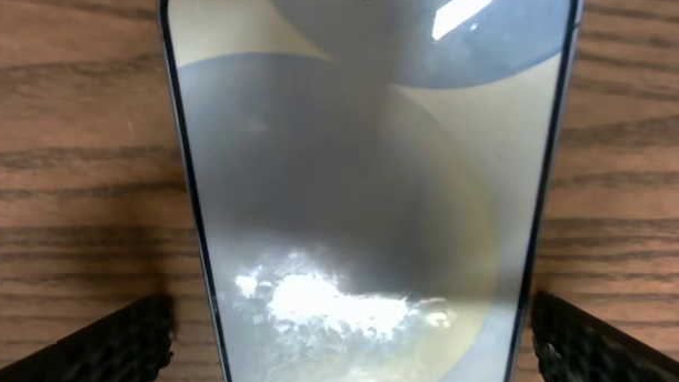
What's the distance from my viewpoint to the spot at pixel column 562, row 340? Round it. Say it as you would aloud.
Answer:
Eight centimetres
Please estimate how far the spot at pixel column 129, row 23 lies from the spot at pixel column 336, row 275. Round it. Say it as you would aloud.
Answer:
Seven centimetres
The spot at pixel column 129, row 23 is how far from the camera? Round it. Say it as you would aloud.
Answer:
Seven centimetres
